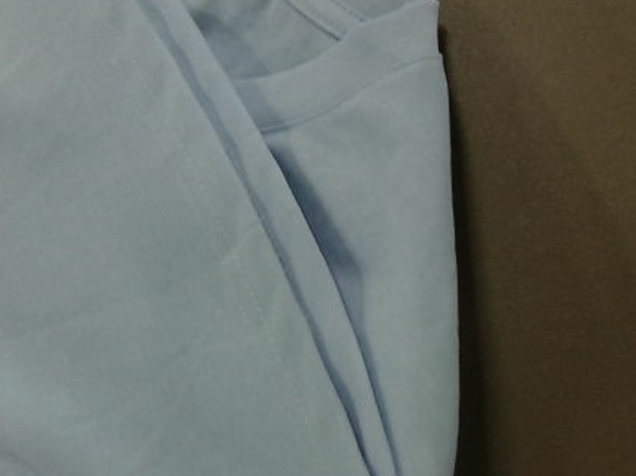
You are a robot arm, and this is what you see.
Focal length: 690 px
How far away does point (256, 282) sit from the point where this was shot?
A) 22 centimeters
B) 38 centimeters
A
From where the camera is, is point (168, 336) the more distant one compared to point (569, 407)?
A) No
B) Yes
B
So how much further back is point (53, 312) than point (499, 81), then?
A) 9 centimeters
B) 4 centimeters
B
What's the distance to point (355, 334) from the camera position?
A) 35 centimeters
B) 19 centimeters
B
What distance is point (229, 297) from the camera at?
A) 22 centimeters
B) 46 centimeters
A
Distance between point (229, 297) and point (569, 407) please
A) 16 centimeters
B) 7 centimeters
C) 11 centimeters
D) 23 centimeters
C
Point (168, 336) to point (53, 312), how far?
A) 5 centimeters
B) 9 centimeters
C) 2 centimeters
A
